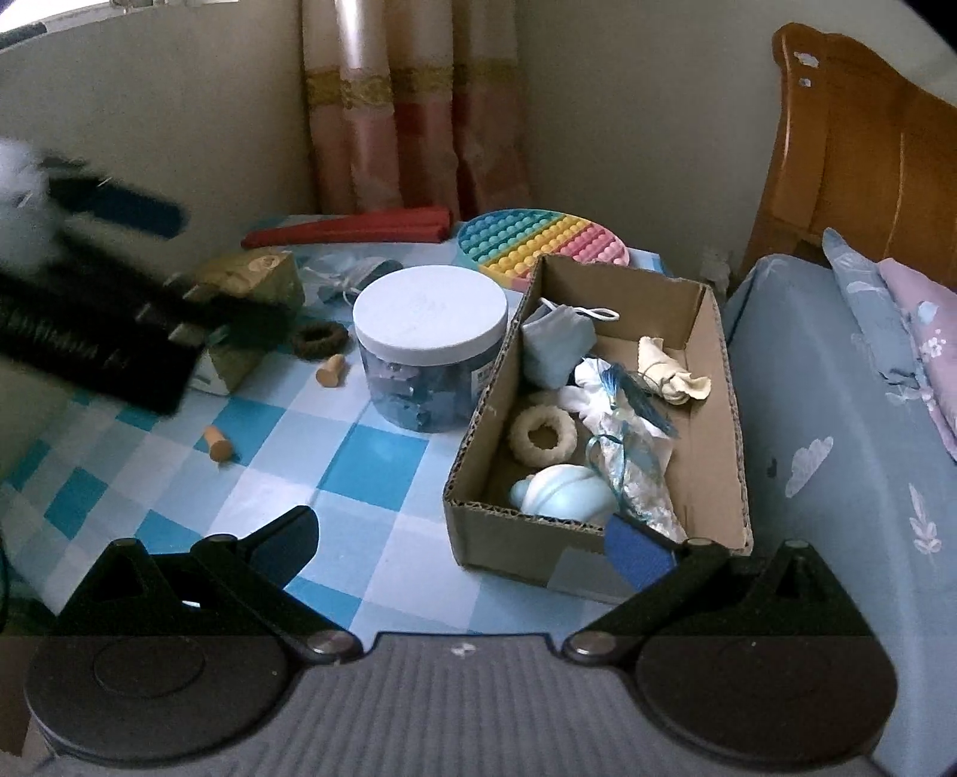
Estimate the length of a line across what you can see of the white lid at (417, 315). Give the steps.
Actual size: about 9.5 cm
Opposite edges: (353, 315), (506, 315)
Size in pixels = 506 - 353 = 153 px
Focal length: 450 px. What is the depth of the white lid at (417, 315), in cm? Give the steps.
Depth = focal length * actual size / size in pixels = 450 * 9.5 / 153 = 27.9 cm
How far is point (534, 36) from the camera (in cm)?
79.2
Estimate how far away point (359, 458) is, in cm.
27.9
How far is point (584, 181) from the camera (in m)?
1.043
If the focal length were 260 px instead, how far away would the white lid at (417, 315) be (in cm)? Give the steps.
Depth = focal length * actual size / size in pixels = 260 * 9.5 / 153 = 16.1 cm
